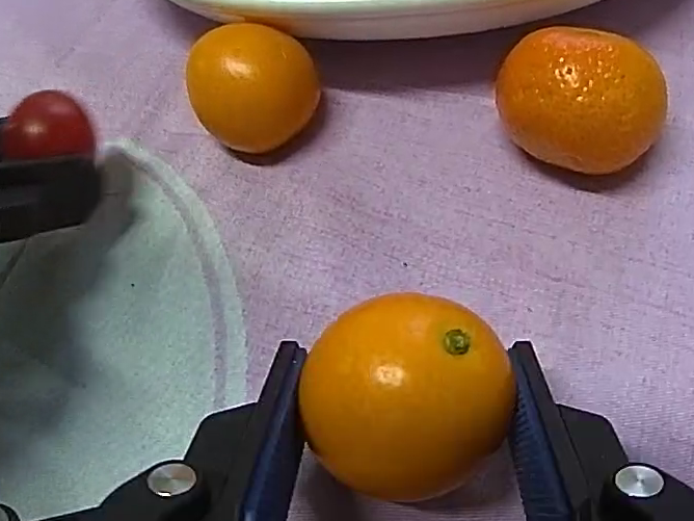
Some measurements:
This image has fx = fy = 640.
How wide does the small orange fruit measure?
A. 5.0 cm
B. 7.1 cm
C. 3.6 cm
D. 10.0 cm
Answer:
C
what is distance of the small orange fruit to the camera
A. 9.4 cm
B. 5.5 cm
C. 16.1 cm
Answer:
A
